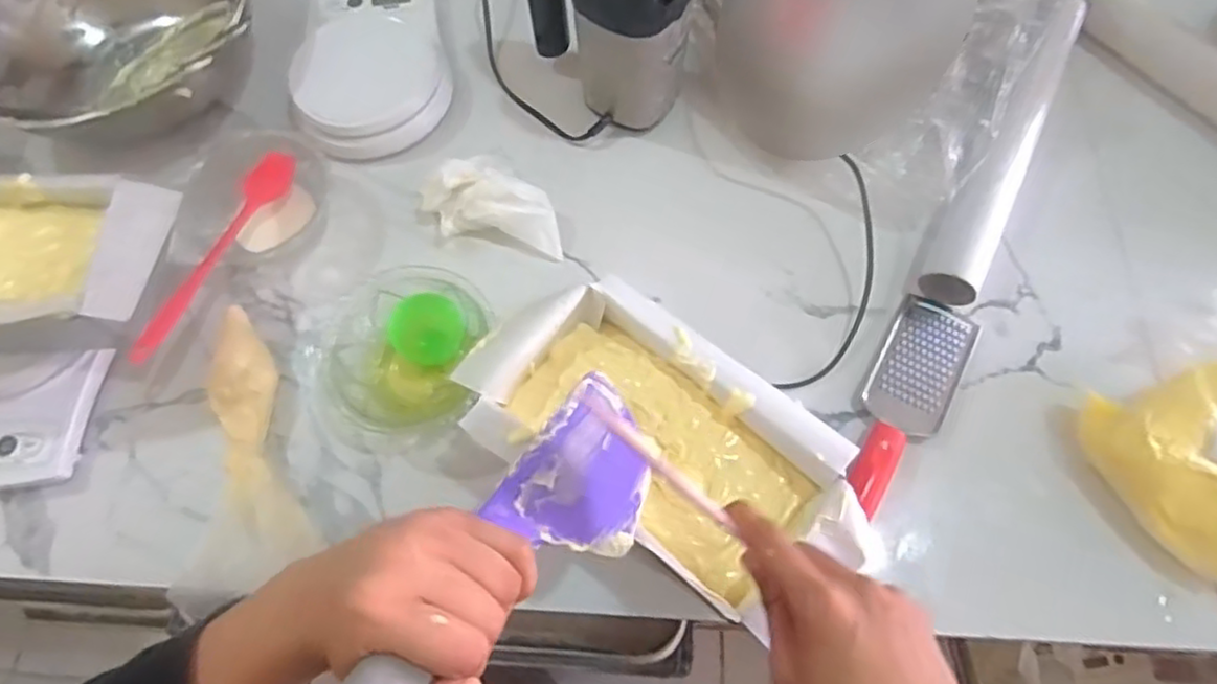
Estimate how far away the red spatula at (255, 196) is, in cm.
54.7
